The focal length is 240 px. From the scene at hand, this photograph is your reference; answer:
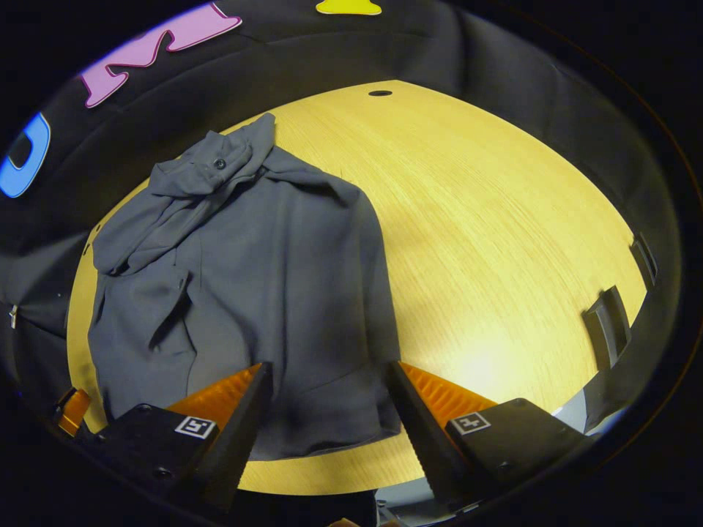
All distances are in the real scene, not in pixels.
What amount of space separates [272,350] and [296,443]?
8.5 cm

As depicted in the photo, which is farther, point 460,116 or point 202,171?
point 460,116

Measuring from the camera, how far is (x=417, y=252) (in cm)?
18.8

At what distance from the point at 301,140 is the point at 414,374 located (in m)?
0.374

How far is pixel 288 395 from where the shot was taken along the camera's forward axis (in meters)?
0.139

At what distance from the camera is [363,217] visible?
19.5 cm

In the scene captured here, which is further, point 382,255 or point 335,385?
point 382,255

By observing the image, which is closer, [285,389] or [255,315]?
[285,389]

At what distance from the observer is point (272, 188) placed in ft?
0.831

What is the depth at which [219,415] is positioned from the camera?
6.9 cm

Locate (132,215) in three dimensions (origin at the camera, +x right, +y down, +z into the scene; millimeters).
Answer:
(-315, -85, 223)

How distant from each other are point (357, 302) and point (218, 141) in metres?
0.482

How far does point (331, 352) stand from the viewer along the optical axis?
0.501 feet

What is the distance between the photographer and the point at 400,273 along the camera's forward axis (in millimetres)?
182

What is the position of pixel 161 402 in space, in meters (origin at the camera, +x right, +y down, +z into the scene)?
(-0.177, 0.153, 0.129)

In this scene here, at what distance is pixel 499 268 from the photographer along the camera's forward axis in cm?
16.7

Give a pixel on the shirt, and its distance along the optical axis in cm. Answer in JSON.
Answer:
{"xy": [263, 277], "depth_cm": 19.5}

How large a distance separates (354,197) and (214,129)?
0.519 meters
